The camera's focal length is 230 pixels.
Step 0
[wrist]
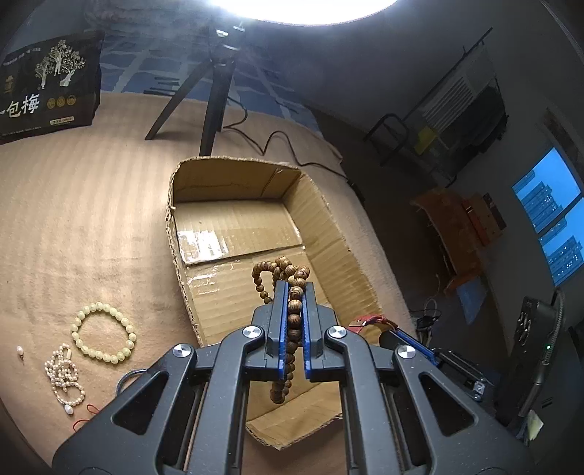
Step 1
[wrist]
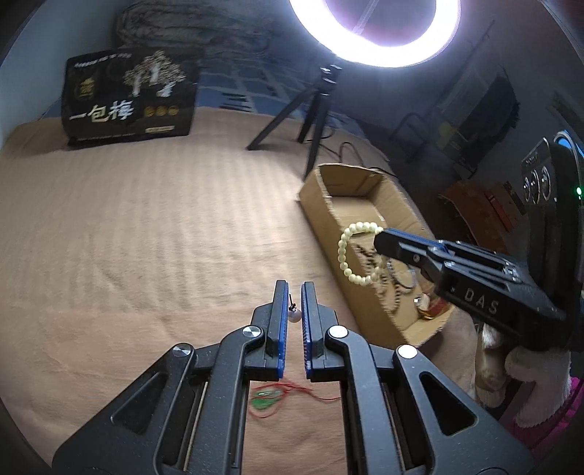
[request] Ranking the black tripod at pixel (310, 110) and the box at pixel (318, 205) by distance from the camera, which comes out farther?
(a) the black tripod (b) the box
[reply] (a) the black tripod
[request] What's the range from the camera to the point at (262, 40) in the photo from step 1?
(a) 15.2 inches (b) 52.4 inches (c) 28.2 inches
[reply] (c) 28.2 inches
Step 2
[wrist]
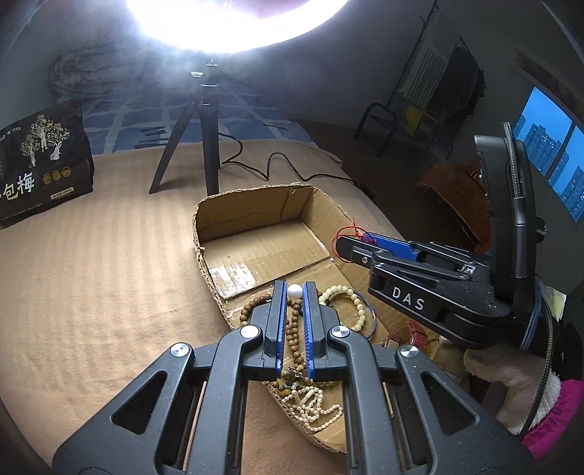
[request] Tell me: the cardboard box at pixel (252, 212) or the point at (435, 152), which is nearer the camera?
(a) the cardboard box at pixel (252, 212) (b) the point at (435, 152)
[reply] (a) the cardboard box at pixel (252, 212)
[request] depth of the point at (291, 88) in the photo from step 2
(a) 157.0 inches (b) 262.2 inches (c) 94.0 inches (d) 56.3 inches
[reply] (d) 56.3 inches
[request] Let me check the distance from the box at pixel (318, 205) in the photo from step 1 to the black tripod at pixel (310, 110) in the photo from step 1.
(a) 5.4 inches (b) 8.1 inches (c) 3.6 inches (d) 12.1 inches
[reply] (b) 8.1 inches
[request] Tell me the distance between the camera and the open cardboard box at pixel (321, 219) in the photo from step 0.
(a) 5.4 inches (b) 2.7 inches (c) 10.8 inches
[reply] (c) 10.8 inches
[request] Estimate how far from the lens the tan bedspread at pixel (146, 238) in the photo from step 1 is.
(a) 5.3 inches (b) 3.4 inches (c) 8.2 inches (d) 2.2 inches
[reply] (c) 8.2 inches
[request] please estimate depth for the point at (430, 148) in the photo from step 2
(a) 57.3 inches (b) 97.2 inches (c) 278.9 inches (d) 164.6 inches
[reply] (b) 97.2 inches
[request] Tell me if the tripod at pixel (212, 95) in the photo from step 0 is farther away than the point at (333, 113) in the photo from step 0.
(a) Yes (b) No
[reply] (b) No
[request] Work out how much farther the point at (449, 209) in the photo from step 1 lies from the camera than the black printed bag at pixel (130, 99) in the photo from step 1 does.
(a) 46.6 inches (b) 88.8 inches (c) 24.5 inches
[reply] (a) 46.6 inches
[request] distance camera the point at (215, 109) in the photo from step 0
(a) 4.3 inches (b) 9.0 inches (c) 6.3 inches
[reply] (b) 9.0 inches
